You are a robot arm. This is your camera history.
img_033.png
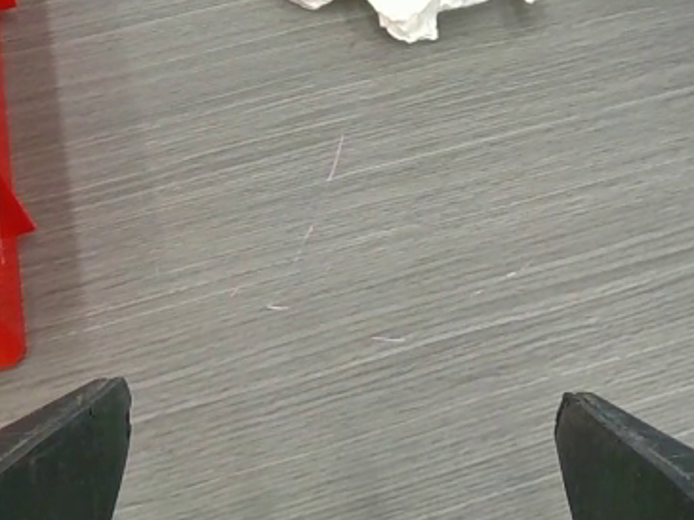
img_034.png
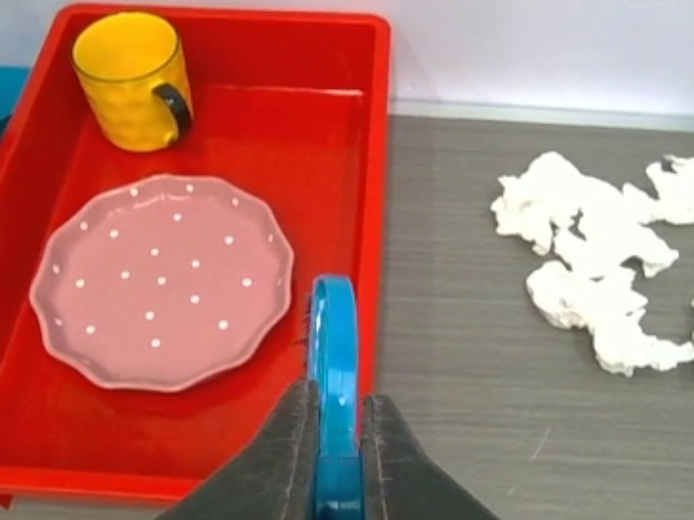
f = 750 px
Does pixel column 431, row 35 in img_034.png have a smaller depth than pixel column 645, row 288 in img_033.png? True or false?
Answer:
False.
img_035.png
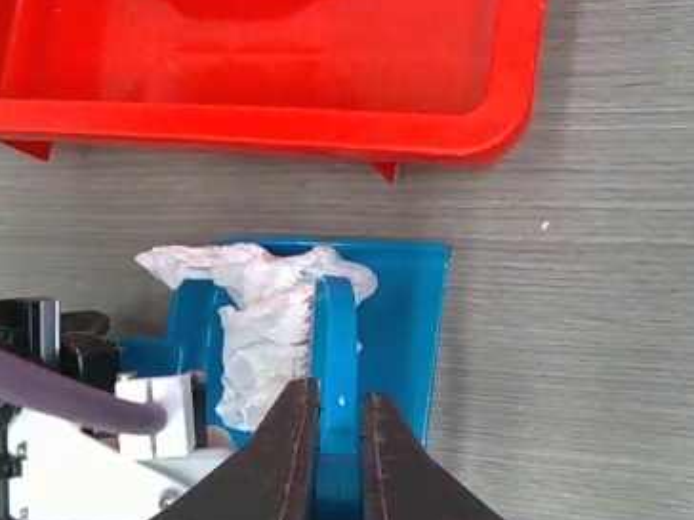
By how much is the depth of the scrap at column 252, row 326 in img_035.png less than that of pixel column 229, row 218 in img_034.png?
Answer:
32.4 cm.
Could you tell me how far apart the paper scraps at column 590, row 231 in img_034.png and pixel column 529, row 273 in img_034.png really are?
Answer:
About 6.4 cm.
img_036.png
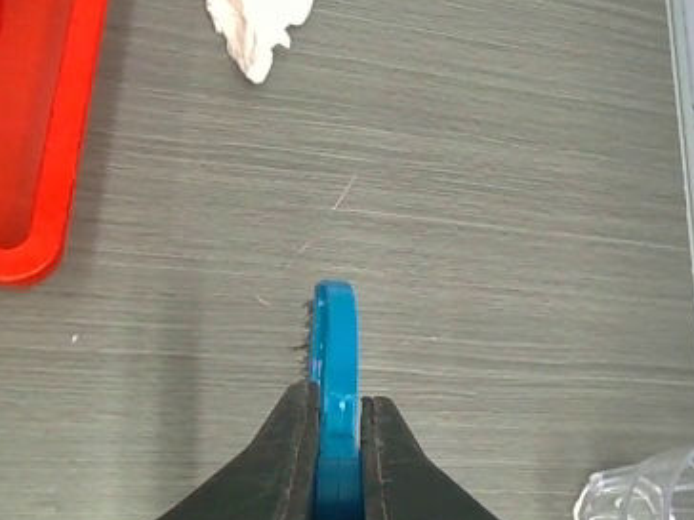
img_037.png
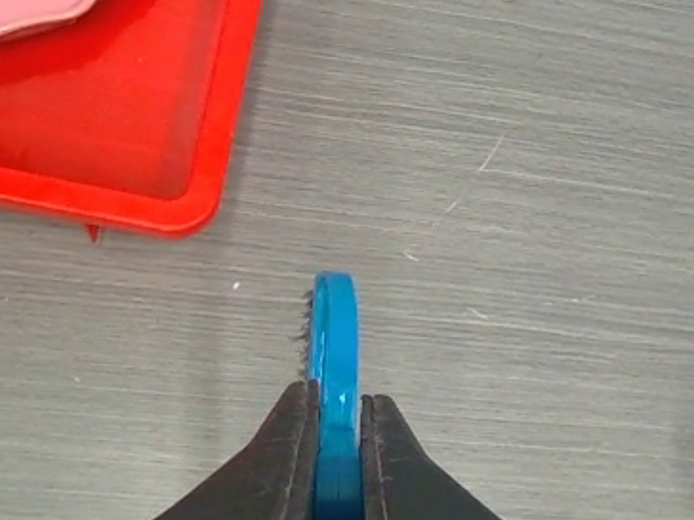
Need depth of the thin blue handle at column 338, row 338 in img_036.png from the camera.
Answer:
About 12.7 cm.
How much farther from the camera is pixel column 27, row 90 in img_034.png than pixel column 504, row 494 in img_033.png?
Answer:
34.7 cm.
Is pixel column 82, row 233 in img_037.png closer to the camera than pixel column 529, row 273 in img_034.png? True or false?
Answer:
True.
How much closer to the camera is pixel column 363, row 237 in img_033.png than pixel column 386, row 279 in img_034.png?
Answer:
27.1 cm.
